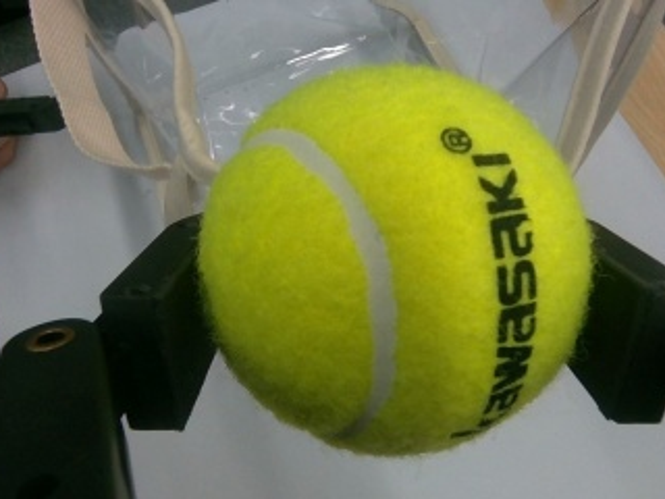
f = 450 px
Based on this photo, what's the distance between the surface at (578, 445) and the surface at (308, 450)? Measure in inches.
6.8 in
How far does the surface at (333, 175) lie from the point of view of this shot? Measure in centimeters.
6.3 cm
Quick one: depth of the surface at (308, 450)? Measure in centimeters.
29.0 cm
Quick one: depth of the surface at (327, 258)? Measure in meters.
0.061 m
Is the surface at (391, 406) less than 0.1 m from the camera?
yes
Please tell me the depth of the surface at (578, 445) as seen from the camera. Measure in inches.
11.1 in
